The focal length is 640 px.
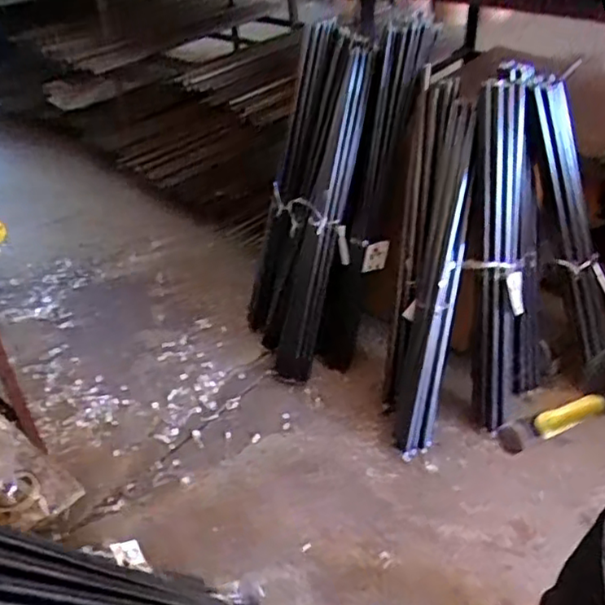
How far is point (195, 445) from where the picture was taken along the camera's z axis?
63.38 inches

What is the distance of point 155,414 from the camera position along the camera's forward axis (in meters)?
1.715

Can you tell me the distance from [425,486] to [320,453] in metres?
0.267

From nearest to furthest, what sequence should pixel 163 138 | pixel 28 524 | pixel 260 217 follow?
pixel 28 524, pixel 260 217, pixel 163 138

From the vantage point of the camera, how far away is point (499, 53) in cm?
239.7

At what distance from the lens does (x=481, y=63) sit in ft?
7.662

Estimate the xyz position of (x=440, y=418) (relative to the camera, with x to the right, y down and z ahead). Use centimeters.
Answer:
(34.4, 29.1, 158.4)

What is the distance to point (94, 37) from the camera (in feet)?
7.640

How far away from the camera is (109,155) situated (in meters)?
2.452

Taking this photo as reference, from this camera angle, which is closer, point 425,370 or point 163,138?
point 425,370

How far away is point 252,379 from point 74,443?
0.493 meters

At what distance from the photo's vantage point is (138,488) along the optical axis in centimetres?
152.6

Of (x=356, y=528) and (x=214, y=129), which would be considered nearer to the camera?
(x=356, y=528)

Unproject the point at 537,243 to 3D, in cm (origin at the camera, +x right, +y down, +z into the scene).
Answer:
(56.8, -14.1, 152.5)

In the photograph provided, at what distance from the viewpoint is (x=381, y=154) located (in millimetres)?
1625

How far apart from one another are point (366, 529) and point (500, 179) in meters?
0.841

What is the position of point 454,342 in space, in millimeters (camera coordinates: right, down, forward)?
(376, 98, 1562)

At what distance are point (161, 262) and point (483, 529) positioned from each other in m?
1.432

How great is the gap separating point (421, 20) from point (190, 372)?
1.110 m

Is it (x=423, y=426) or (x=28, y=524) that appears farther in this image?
(x=423, y=426)

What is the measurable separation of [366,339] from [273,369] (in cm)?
28.6

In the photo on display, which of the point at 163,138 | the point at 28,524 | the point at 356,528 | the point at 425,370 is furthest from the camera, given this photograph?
the point at 163,138

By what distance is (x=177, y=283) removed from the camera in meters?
2.208
